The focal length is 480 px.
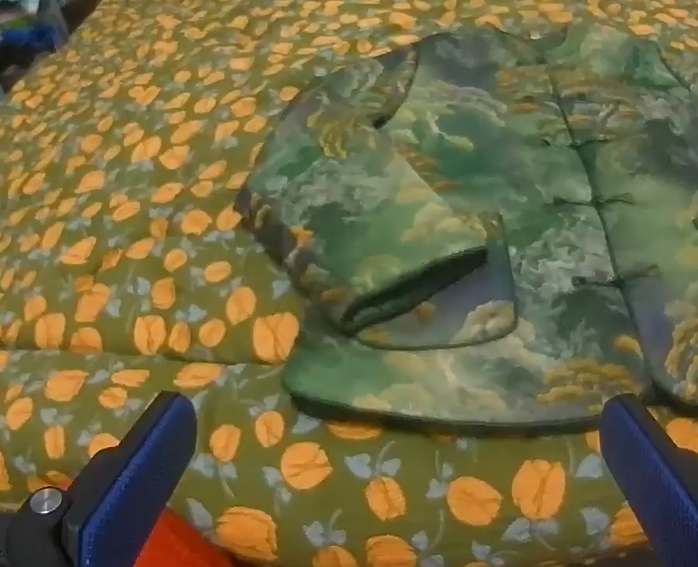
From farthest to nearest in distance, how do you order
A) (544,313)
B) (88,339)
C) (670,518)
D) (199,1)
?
1. (199,1)
2. (88,339)
3. (544,313)
4. (670,518)

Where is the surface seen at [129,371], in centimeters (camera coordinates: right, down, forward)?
(-22.0, 8.9, 44.7)

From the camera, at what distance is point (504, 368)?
0.36 metres

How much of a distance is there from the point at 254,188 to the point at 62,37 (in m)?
1.90

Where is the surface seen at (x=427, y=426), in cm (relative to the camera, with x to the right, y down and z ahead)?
(5.9, 11.0, 36.1)

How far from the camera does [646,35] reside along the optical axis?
0.68 m

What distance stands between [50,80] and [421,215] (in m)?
1.05

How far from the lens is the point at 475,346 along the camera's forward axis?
1.247 ft

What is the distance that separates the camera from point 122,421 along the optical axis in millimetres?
383

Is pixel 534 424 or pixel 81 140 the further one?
pixel 81 140

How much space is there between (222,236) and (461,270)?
0.28m

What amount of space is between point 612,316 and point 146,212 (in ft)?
1.79

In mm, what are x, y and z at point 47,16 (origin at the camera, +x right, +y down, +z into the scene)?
(-1355, -1129, 1585)

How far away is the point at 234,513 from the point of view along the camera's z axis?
0.35m

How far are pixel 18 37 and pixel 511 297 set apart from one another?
2150mm

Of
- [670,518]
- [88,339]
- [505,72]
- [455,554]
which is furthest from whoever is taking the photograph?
[505,72]

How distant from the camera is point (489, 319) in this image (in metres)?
0.39

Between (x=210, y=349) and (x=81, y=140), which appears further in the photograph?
(x=81, y=140)

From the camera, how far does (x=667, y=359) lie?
33.2 centimetres

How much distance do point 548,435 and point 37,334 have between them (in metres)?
0.55

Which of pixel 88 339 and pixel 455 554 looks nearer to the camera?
pixel 455 554

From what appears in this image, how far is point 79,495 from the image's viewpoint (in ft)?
0.25

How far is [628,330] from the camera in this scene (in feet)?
1.18
